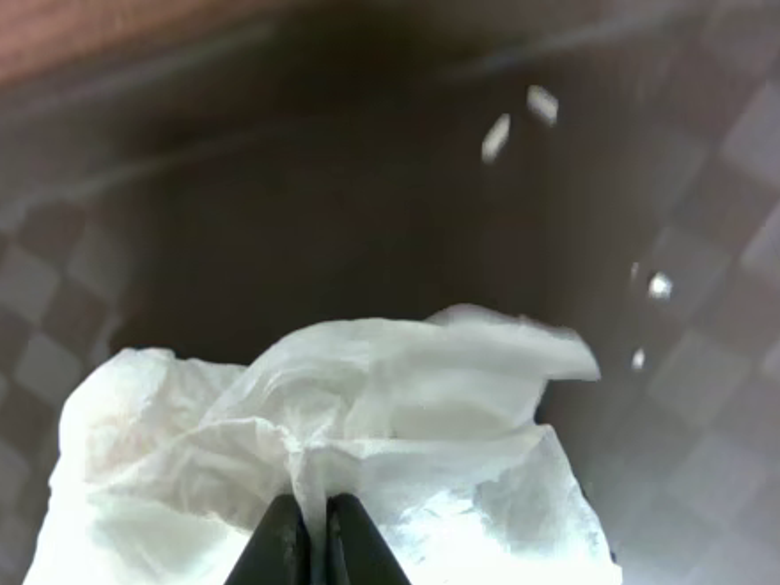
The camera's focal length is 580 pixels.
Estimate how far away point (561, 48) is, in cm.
9.1
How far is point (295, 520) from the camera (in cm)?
8.2
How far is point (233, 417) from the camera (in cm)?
10.3
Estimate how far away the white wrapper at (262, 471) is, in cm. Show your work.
Physical size ~ 9.4 cm
Opposite edges: (54, 471), (571, 471)
Apparent size = 571 - 54 = 517 px
Distance from the camera = focal length * physical size / apparent size = 580 * 9.4 / 517 = 10.5 cm
